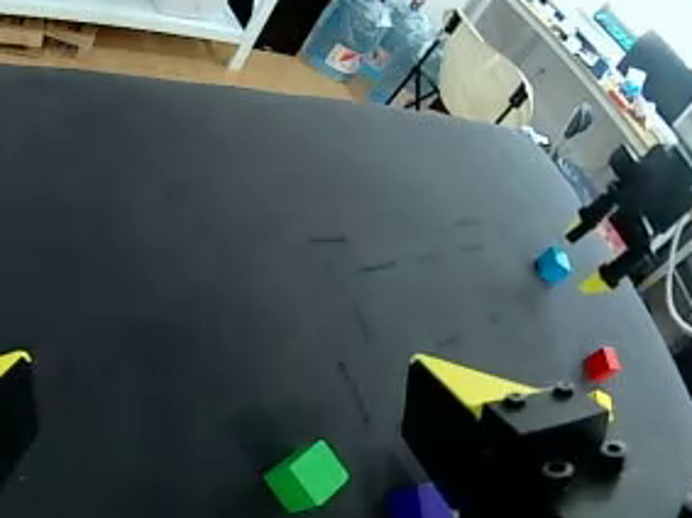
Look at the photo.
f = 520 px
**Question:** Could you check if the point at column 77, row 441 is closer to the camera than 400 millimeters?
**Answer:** Yep

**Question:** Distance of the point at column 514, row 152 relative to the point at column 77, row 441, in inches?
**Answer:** 30.7 inches

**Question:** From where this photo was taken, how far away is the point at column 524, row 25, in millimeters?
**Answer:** 2875 millimeters

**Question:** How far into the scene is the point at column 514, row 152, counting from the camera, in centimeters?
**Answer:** 82.8 centimeters

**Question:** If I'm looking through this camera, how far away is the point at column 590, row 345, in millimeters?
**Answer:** 606 millimeters

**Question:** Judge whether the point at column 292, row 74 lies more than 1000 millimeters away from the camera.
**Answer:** Yep

